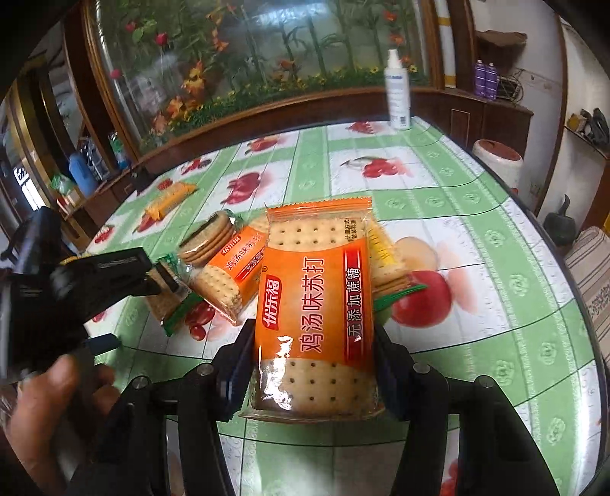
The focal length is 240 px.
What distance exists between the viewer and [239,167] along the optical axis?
401mm

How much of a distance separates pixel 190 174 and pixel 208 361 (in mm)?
449

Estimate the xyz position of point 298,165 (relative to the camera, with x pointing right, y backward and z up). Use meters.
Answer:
(-0.020, -0.351, 0.154)

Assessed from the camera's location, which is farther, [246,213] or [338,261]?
[246,213]

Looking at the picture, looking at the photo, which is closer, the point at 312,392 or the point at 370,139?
the point at 312,392

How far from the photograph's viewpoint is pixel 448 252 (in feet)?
0.61

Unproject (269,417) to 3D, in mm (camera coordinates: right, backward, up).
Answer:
(-19, -89, -71)

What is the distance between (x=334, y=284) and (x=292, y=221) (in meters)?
0.04

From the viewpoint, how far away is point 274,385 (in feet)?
0.30

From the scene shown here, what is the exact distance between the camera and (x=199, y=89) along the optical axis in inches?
33.96

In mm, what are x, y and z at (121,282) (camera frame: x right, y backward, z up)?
(-138, -129, -14)

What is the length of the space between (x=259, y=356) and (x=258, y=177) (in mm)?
316

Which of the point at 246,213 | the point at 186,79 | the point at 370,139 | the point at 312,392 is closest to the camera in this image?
the point at 312,392

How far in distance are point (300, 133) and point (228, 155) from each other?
6.75 inches

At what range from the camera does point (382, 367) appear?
84 mm

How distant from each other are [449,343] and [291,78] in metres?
1.24

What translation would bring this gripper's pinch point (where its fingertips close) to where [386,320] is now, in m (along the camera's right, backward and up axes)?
(0.053, -0.030, -0.005)

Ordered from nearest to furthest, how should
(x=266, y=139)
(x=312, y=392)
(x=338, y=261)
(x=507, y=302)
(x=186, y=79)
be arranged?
1. (x=312, y=392)
2. (x=338, y=261)
3. (x=507, y=302)
4. (x=266, y=139)
5. (x=186, y=79)

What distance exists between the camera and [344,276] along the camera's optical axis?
0.11 metres

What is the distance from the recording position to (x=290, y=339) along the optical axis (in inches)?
3.96

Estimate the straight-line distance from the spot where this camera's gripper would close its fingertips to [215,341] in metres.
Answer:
0.10

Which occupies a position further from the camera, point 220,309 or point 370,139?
point 370,139

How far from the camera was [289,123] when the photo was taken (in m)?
1.02

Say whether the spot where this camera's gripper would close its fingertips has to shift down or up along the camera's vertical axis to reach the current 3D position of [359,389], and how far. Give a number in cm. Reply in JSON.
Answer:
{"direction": "down", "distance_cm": 1.8}

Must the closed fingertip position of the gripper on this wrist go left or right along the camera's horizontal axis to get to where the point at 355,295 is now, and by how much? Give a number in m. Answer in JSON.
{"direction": "right", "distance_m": 0.020}

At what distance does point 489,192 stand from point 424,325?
0.637 feet

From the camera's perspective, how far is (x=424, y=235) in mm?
205
